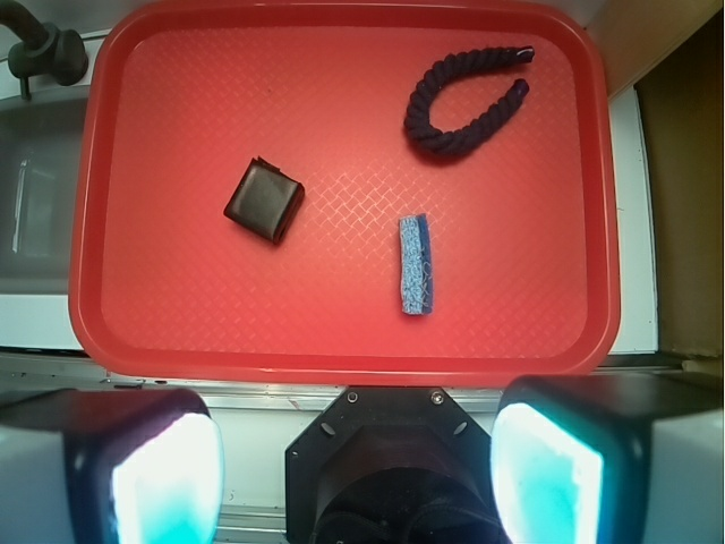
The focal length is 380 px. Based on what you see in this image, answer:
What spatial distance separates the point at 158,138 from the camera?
0.29 metres

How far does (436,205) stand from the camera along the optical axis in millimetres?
290

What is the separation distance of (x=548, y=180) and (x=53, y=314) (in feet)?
1.37

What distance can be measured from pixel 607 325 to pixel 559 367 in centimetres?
4.8

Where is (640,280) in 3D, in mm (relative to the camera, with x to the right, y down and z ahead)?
(242, 2, 290)

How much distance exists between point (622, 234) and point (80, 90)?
1.553 ft

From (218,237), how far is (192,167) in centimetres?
6.0

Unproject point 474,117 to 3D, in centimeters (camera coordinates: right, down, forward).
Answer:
(10.3, -12.7, 29.2)

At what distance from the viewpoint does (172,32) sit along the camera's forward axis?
0.30 m

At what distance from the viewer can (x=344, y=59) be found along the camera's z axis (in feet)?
0.97

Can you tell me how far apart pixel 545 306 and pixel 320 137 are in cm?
21.9

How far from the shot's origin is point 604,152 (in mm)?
276

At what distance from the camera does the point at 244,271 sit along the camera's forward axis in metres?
0.28

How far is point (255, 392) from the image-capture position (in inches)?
11.22

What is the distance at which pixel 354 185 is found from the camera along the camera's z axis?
0.954 feet

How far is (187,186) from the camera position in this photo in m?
0.29

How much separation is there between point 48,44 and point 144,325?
0.778 feet

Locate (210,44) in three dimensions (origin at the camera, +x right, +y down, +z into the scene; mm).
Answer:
(-110, -191, 295)
